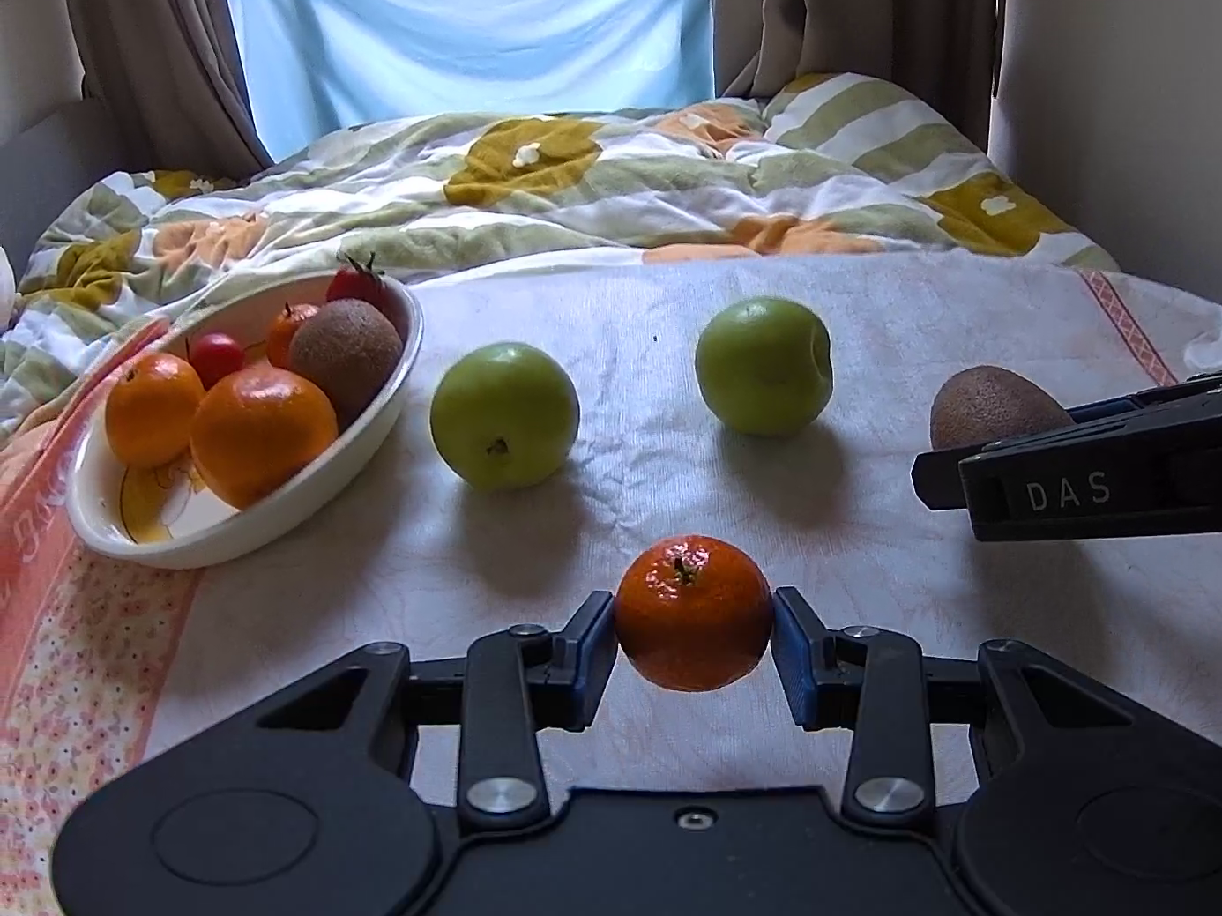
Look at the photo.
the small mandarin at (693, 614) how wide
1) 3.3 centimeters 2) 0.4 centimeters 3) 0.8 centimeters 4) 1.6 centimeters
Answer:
1) 3.3 centimeters
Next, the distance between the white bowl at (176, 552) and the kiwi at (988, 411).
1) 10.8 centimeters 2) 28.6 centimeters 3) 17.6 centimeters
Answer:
2) 28.6 centimeters
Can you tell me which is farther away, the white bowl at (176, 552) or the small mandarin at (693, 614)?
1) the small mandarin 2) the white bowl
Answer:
2) the white bowl
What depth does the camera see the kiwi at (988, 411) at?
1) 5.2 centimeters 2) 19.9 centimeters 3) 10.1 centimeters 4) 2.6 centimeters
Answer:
2) 19.9 centimeters
